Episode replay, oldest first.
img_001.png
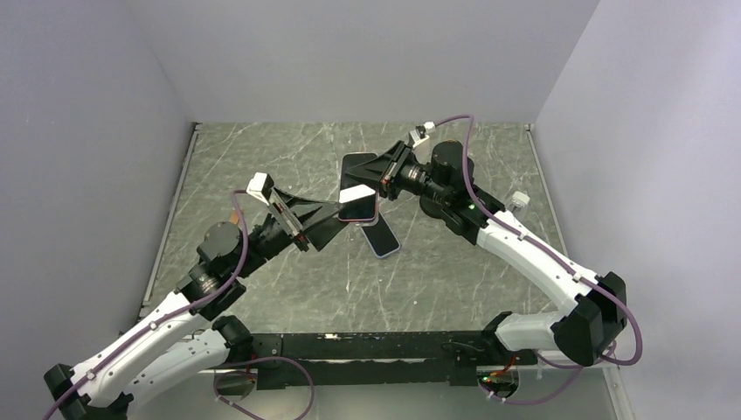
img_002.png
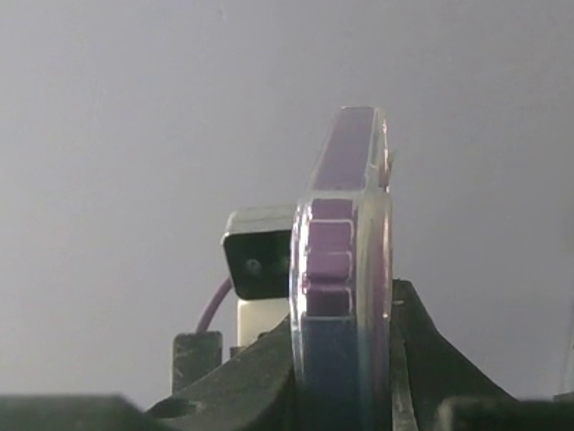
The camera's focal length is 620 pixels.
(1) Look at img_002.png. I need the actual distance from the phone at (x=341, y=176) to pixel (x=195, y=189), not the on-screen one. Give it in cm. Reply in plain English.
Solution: Around 64.5 centimetres.
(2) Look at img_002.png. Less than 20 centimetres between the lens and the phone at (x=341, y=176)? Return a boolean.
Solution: True
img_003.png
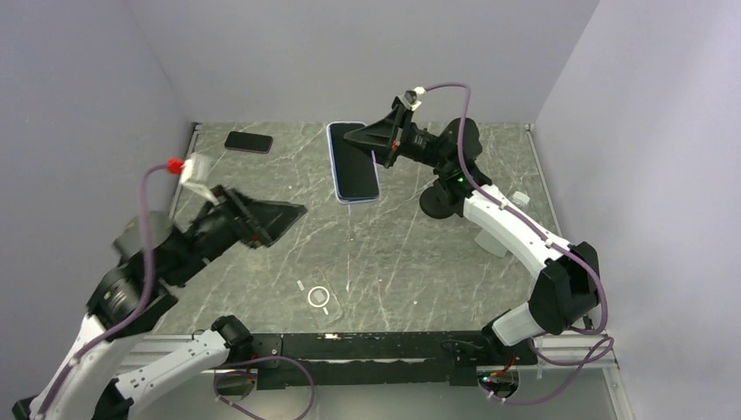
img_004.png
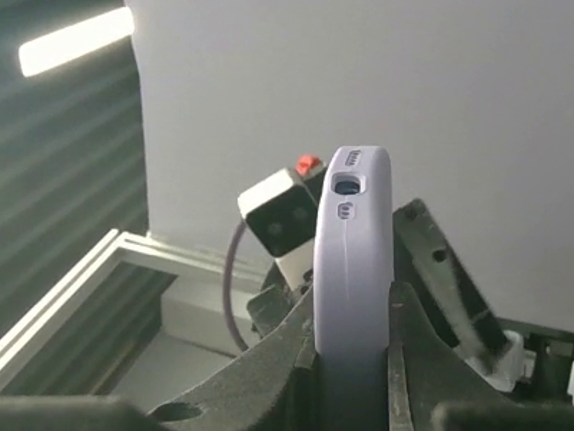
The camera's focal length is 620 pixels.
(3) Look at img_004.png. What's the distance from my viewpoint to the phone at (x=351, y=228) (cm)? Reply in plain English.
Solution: Roughly 10.5 centimetres.
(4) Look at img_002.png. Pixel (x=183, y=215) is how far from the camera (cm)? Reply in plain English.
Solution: Looks like 74.4 centimetres.
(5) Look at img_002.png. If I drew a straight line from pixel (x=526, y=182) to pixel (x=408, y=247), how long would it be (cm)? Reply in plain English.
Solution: About 16.3 centimetres apart.
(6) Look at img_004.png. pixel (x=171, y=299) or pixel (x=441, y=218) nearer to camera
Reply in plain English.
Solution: Pixel (x=441, y=218) is in front.
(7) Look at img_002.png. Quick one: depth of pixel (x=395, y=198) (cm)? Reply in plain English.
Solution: Estimated at 72.9 centimetres.
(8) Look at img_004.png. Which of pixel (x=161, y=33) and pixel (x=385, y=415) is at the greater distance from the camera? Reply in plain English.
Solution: Pixel (x=161, y=33) is the farther one.
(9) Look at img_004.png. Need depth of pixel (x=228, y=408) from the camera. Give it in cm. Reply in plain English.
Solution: Approximately 7.4 centimetres.
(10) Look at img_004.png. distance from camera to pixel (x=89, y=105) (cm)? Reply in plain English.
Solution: The depth is 281.4 centimetres.
